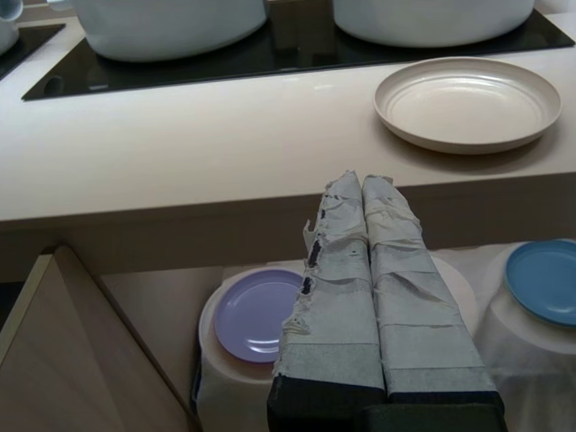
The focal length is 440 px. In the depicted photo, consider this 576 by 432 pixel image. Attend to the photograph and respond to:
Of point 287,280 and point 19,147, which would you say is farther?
point 287,280

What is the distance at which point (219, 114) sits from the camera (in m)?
0.562

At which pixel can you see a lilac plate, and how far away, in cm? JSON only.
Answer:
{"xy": [253, 314], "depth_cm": 82.7}

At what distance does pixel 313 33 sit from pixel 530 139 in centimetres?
43.8

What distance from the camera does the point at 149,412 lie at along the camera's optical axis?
2.030ft

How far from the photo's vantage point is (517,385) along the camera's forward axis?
0.702 m

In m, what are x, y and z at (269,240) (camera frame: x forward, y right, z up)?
(0.460, -0.019, -0.026)

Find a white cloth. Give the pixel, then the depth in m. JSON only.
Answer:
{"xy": [556, 366], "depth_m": 0.687}

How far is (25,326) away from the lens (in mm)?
406

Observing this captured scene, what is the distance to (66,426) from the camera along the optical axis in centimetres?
44.2

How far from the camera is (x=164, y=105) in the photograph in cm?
60.2

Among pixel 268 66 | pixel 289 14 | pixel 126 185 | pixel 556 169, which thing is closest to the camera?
pixel 556 169

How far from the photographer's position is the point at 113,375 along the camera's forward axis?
54.1 centimetres

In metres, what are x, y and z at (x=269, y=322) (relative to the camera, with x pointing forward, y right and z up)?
(0.808, -0.032, -0.197)

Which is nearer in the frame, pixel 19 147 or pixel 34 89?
pixel 19 147

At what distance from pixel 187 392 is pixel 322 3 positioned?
753 millimetres

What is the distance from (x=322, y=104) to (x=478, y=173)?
0.221 meters

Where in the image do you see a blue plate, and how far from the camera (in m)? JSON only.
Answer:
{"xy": [564, 282], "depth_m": 0.763}

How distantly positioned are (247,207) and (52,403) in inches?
10.31

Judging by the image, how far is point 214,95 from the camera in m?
0.604
